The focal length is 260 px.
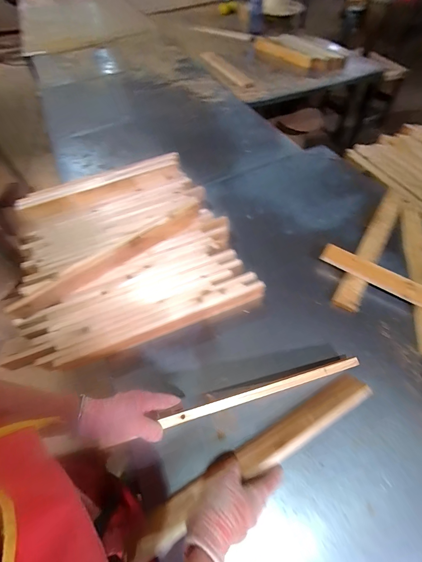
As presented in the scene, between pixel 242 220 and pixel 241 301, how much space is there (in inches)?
12.23

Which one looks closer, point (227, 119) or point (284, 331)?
point (284, 331)

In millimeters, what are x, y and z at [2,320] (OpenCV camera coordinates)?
(-1259, 237, 1575)

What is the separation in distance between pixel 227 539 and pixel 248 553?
0.16 meters

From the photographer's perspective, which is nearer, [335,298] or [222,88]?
[335,298]

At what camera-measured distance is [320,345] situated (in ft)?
1.96

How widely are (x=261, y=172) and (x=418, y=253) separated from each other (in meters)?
0.57

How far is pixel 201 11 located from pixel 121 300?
2.43 m

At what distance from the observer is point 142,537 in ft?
1.35

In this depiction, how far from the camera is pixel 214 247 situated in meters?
0.73

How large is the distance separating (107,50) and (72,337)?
7.013 feet

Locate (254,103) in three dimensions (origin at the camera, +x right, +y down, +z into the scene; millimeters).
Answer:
(224, -911, 1335)

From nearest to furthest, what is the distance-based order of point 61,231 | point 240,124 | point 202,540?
point 202,540 → point 61,231 → point 240,124

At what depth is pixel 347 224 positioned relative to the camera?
0.80 meters

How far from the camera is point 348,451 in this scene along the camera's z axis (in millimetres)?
498

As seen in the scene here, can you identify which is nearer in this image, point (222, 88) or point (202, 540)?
point (202, 540)

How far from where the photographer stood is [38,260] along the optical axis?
2.392 ft

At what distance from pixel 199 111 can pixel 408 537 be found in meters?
1.54

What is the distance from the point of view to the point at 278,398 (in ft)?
1.79

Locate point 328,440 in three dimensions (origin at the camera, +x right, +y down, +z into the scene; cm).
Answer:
(23.1, 31.4, 51.2)

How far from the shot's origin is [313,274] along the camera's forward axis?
70.9 cm

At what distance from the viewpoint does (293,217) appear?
837 mm

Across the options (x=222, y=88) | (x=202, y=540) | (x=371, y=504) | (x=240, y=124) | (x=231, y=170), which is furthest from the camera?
(x=222, y=88)
